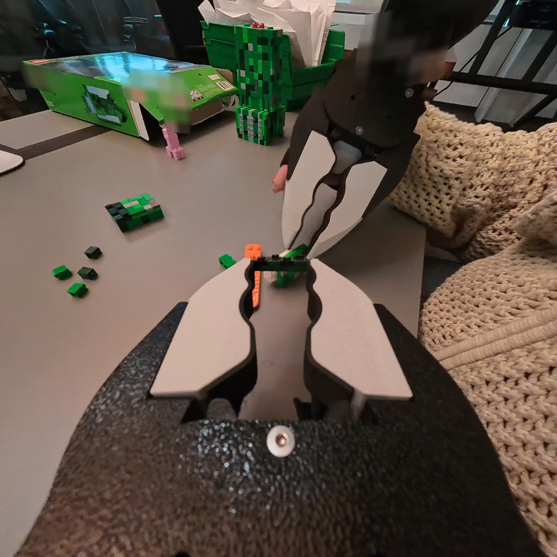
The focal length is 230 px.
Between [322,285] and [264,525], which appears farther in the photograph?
[322,285]

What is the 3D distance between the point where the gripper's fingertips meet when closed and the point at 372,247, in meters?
0.159

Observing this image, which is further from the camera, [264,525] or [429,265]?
[429,265]

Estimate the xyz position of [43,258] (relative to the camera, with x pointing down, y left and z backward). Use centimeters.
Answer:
(-2.0, 22.9, -22.7)

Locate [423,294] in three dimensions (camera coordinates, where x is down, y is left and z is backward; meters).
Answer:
(0.018, -0.169, -0.272)

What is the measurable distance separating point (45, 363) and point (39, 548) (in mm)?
176

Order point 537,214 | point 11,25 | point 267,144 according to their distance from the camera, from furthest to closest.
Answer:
point 11,25 > point 267,144 > point 537,214

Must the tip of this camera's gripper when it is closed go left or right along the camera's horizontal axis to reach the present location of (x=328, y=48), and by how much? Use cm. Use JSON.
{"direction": "right", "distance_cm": 12.5}

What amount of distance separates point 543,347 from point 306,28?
0.640 m

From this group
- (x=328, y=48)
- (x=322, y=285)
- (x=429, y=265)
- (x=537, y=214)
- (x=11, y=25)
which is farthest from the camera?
(x=11, y=25)

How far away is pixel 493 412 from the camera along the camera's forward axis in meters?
0.143

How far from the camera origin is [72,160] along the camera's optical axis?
14.00 inches

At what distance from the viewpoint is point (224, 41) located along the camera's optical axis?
54.5 cm

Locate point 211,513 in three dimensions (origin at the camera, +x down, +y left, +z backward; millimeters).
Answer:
(40, 12, -40)

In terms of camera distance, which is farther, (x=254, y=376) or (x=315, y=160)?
(x=315, y=160)

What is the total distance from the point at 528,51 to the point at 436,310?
3.785 m

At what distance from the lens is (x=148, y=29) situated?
2.605 meters

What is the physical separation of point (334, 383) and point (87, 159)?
18.90 inches

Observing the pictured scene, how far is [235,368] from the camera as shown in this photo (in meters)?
0.068

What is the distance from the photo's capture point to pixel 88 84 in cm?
39.1

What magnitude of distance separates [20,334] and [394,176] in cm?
31.1

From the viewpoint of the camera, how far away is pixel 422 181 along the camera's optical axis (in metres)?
0.266

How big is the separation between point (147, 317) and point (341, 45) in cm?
75.3

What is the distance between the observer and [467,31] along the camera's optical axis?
10.6 cm

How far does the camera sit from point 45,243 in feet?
0.789

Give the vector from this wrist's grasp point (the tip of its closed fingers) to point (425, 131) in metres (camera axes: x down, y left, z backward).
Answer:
(-0.148, -0.156, -0.105)

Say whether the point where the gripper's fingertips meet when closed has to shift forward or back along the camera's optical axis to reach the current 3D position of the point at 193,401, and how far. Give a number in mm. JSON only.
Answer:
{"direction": "back", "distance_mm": 82}
